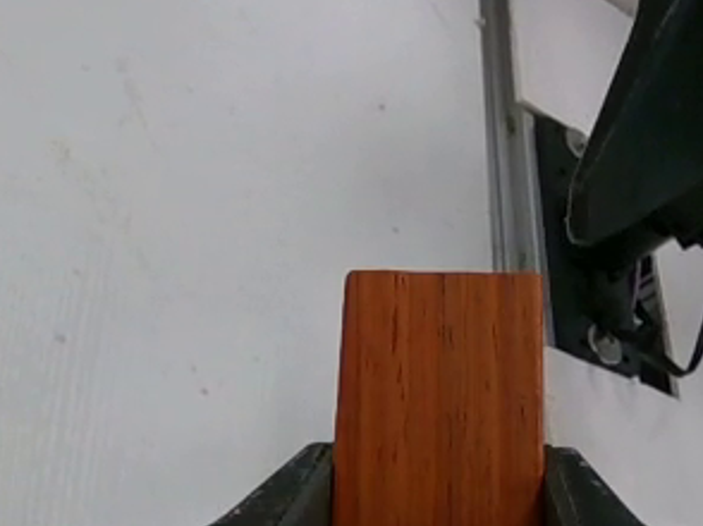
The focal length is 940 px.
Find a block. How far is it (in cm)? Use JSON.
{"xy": [443, 476], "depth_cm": 12.8}
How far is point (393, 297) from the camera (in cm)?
13.7
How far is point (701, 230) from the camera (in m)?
0.540
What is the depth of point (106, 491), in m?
0.364
